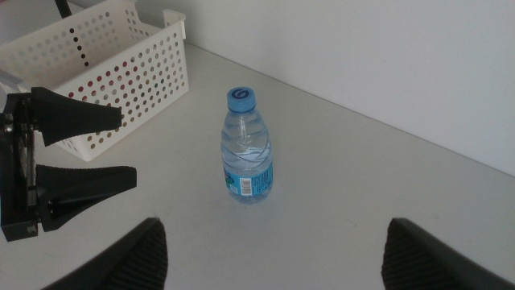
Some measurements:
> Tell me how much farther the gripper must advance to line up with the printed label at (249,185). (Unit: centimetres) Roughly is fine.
31 centimetres
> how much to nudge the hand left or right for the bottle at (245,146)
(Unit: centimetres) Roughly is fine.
2 centimetres to the left
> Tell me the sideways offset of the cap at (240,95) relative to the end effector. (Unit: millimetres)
26 millimetres to the left
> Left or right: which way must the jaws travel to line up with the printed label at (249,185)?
left
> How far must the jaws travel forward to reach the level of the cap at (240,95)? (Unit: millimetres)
298 millimetres
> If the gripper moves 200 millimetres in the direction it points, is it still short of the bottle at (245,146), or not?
yes
